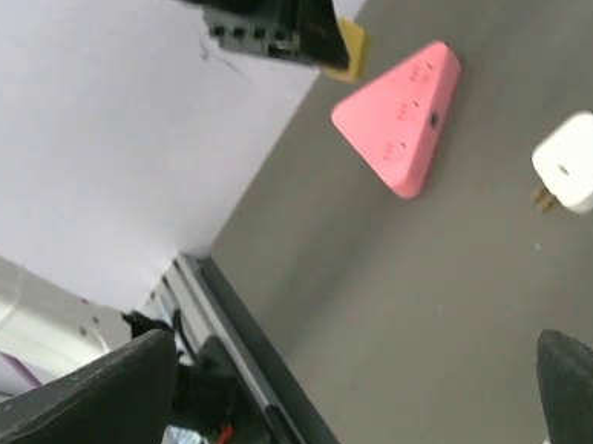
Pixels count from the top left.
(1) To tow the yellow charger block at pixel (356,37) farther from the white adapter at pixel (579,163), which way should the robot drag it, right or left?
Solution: left
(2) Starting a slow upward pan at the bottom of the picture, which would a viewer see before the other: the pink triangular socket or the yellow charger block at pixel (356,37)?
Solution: the pink triangular socket
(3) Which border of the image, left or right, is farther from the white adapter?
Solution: left
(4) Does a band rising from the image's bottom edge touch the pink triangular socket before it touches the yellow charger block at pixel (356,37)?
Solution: yes
